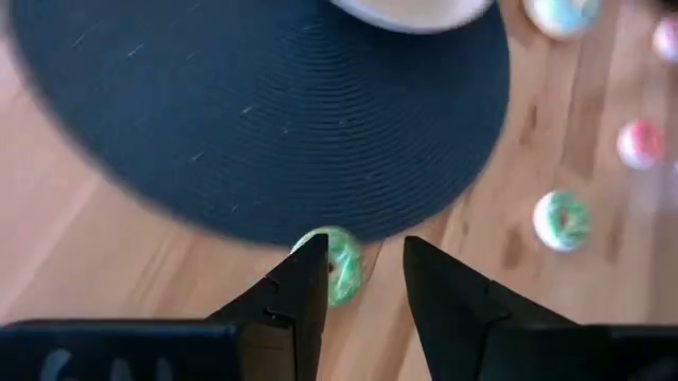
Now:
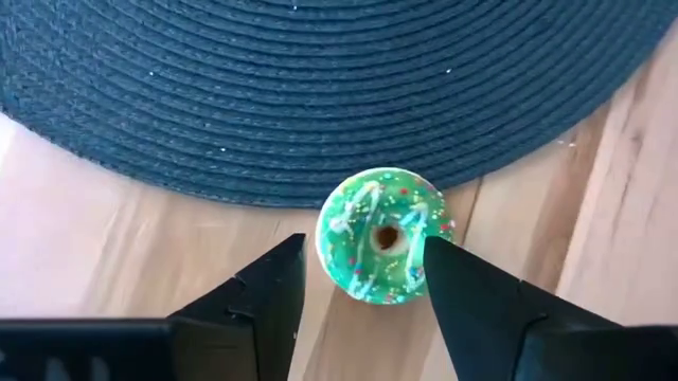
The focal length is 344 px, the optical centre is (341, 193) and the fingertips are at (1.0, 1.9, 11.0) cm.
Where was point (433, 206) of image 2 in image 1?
[355, 253]
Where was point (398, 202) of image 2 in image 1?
[337, 247]
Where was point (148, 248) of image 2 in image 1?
[176, 267]
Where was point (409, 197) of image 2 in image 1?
[342, 245]
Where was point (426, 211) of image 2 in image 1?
[351, 254]
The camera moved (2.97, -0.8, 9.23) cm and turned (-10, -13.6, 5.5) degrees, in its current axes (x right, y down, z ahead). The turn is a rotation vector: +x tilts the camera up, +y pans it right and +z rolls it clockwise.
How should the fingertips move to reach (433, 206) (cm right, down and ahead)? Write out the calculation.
Same point in image 1: (355, 253)
Lens distortion: small
Corrected for the turn = (355, 253) rotated by (10, 13.6, -5.5) degrees = (441, 188)
Disparity in y = 188 - 206 = -18 px
Pixels from centre = 188 - 193 = -5 px
Depth = (focal length · move down - pixels from centre · move ahead) / disparity = (344 · (-0.8) - (-5) · 9.23) / (-18) = (-275.2 - (-46.15)) / (-18) = -229.05 / (-18) = 12.7 cm
Right of the camera = (x - centre x) · depth / focal length = (433 - 341) · 12.7 / 344 = 3.4 cm
Down from the camera = (y - centre y) · depth / focal length = (206 - 193) · 12.7 / 344 = 0.5 cm
From the fingertips = (right, down, depth) - fingertips = (3.4, 0.5, 12.7) - (1.0, 1.9, 11.0) = (2.4, -1.4, 1.7) cm
Between the fingers? no
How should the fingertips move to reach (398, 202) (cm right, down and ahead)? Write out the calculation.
Same point in image 1: (337, 247)
Lens distortion: small
Corrected for the turn = (337, 247) rotated by (10, 13.6, -5.5) degrees = (422, 183)
Disparity in x = 422 - 398 = 24 px
Pixels from centre = 422 - 341 = 81 px
Depth = (focal length · move right - pixels from centre · move ahead) / disparity = (344 · 2.97 - 81 · 9.23) / 24 = (1021.68 - 747.63) / 24 = 274.05 / 24 = 11.4 cm
Right of the camera = (x - centre x) · depth / focal length = (398 - 341) · 11.4 / 344 = 1.9 cm
Down from the camera = (y - centre y) · depth / focal length = (202 - 193) · 11.4 / 344 = 0.3 cm
From the fingertips = (right, down, depth) - fingertips = (1.9, 0.3, 11.4) - (1.0, 1.9, 11.0) = (0.9, -1.6, 0.4) cm
Between the fingers? maybe
